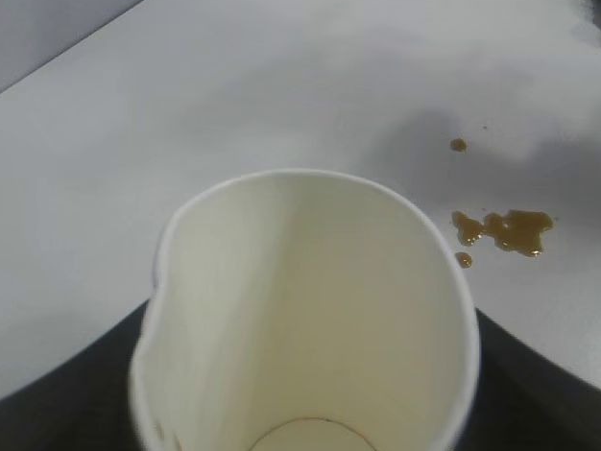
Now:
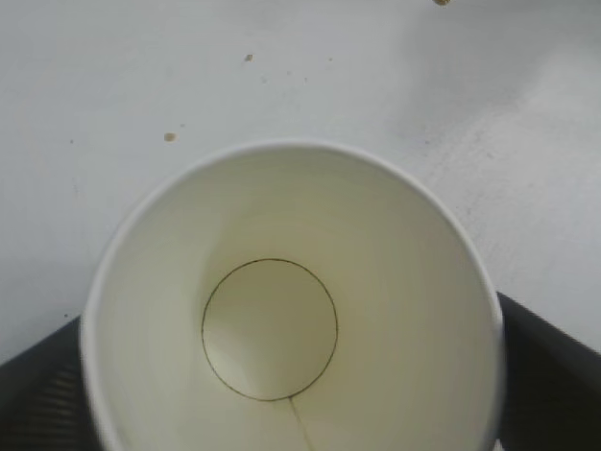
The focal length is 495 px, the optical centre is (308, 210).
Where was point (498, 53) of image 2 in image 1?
[537, 321]
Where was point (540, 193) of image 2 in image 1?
out of view
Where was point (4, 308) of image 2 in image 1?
out of view
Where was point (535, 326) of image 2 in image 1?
on the gripper
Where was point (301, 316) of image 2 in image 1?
out of view
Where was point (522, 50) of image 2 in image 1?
[563, 317]
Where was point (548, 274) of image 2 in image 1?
out of view
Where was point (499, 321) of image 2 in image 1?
on the gripper
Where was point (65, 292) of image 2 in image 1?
out of view
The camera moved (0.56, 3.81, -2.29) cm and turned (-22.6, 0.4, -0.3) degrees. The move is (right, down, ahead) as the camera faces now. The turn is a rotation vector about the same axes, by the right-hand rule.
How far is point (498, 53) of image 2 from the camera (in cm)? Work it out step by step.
In image 1: (537, 321)
Lens distortion: small
Without the rotation = (537, 321) rotated by (22.6, -0.4, 0.3) degrees = (531, 124)
Shift in y = 124 - 53 = 71 px
Pixels from centre = 124 - 210 = -86 px
Depth = (focal length * move down - pixels from centre * move ahead) / shift = (495 * 3.81 - (-86) * (-2.29)) / 71 = (1885.95 - 196.94) / 71 = 1689.01 / 71 = 23.8 cm
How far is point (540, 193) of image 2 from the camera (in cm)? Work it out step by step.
In image 1: out of view, so can't triangulate
Estimated depth ≈ 22.8 cm
